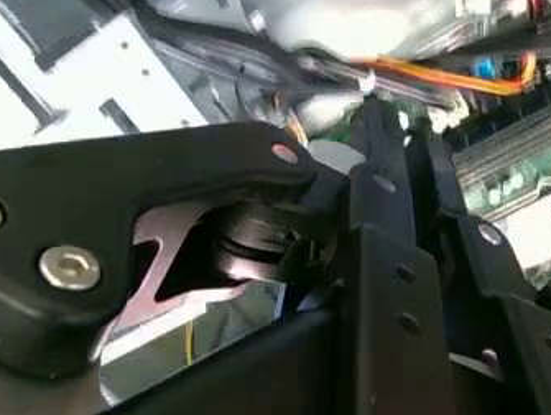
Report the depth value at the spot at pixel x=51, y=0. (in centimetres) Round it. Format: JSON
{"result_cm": 23}
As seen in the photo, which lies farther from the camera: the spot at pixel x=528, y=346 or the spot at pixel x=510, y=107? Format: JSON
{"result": "spot at pixel x=510, y=107"}
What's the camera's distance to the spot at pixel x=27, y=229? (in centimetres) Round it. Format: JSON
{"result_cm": 8}
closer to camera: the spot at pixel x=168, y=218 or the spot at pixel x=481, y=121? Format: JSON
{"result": "spot at pixel x=168, y=218"}
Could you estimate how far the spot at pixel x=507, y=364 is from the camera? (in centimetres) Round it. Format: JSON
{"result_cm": 9}
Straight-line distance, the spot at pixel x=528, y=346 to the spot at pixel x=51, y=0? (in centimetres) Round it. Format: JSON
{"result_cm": 20}
